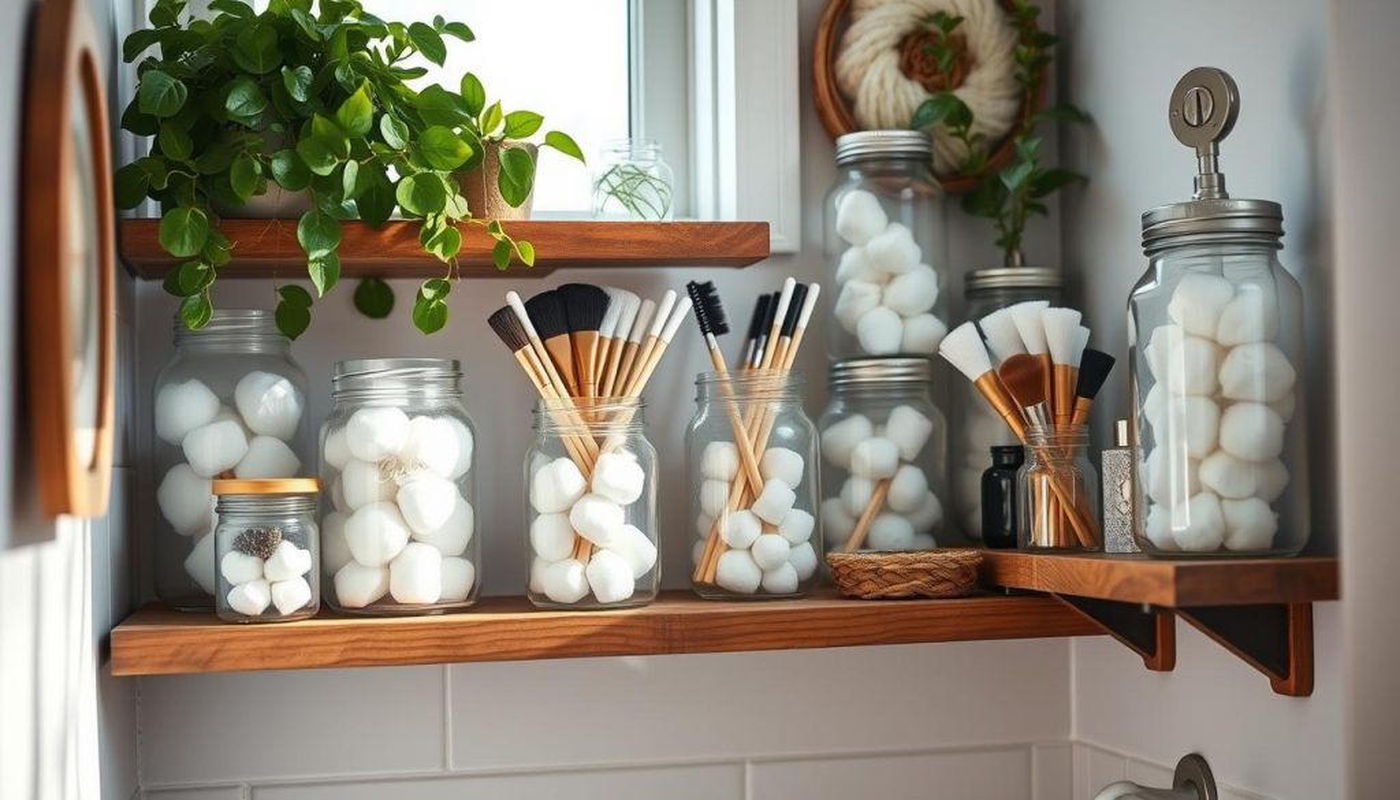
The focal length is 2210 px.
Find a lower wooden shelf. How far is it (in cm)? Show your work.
Pixel: (574, 633)
Opposite edges: (112, 647), (1086, 620)
Span in the image = √((1086 − 112)² + (647 − 620)²) = 974 px
True span ≈ 57.7 cm
Depth = focal length × true span ÷ span in the image = 2210 × 57.7 ÷ 974 = 130.9 cm
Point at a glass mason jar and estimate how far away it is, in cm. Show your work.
Pixel: (219, 438)
Opposite edges: (168, 606), (257, 311)
Span in the image = √((257 − 168)² + (606 − 311)²) = 308 px
True span ≈ 19.0 cm
Depth = focal length × true span ÷ span in the image = 2210 × 19.0 ÷ 308 = 136.3 cm
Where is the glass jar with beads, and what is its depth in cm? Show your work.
Pixel: (399, 488)
Opposite edges: (397, 358), (402, 614)
Span in the image = √((402 − 397)² + (614 − 358)²) = 256 px
True span ≈ 15.3 cm
Depth = focal length × true span ÷ span in the image = 2210 × 15.3 ÷ 256 = 132.1 cm
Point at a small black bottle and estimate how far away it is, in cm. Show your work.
Pixel: (1001, 497)
Opposite edges: (995, 547), (1005, 445)
Span in the image = √((1005 − 995)² + (547 − 445)²) = 102 px
True span ≈ 6.5 cm
Depth = focal length × true span ÷ span in the image = 2210 × 6.5 ÷ 102 = 140.8 cm
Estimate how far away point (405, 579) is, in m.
1.318
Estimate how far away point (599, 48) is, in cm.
159.6
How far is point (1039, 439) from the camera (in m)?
1.363
